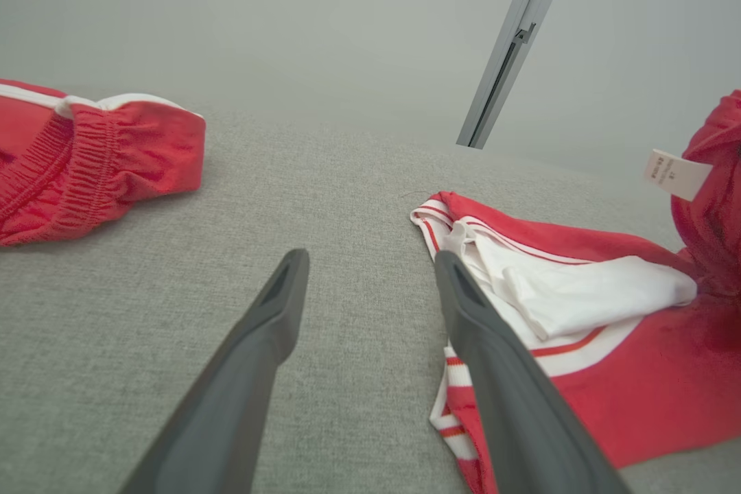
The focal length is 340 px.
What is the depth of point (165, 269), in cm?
17.2
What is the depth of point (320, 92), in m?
0.665
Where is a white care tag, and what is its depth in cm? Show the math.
Location: (677, 175)
Opposite edges: (670, 194), (681, 158)
Size in the image = √((681 − 670)² + (194 − 158)²) = 38 px
Real size ≈ 2.3 cm
Depth = focal length × real size ÷ size in the image = 340 × 2.3 ÷ 38 = 20.6 cm
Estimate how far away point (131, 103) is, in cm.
17.4
